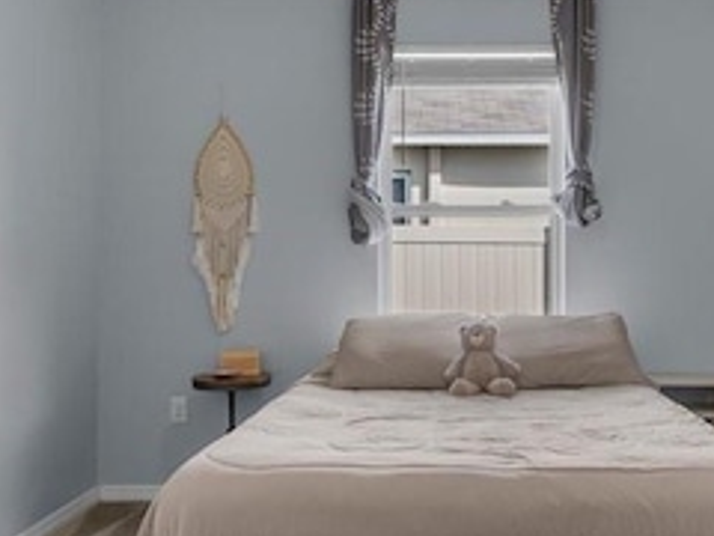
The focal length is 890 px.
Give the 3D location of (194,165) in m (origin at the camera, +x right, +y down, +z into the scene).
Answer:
(-0.73, -0.48, 4.25)

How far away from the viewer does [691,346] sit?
3.97 metres

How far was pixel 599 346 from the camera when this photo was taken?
11.6 ft

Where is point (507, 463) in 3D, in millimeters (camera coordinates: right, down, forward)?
(374, 476, 2162)

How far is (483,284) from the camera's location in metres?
4.29

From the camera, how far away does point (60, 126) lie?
3925 mm

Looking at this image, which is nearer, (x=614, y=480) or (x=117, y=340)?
(x=614, y=480)

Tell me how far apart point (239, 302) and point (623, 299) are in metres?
1.78

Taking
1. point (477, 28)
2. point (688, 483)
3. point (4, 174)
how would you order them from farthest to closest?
point (477, 28) → point (4, 174) → point (688, 483)

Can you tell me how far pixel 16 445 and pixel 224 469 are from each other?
1684 millimetres

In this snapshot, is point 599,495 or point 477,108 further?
point 477,108

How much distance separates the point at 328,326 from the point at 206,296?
580 millimetres

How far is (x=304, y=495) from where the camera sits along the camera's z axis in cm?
206

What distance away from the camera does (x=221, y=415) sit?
13.8 ft

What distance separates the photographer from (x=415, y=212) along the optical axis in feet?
14.0

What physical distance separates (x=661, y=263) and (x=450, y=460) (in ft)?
7.19

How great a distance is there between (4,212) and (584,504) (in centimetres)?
244

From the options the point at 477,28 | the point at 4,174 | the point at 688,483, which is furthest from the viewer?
the point at 477,28

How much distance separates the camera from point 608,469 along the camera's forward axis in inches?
81.4

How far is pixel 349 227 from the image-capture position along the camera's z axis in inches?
164

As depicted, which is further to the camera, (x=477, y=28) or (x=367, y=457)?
(x=477, y=28)

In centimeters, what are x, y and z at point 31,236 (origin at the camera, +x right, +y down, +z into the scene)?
(-125, -12, 367)

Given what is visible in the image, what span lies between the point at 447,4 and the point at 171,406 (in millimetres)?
2256
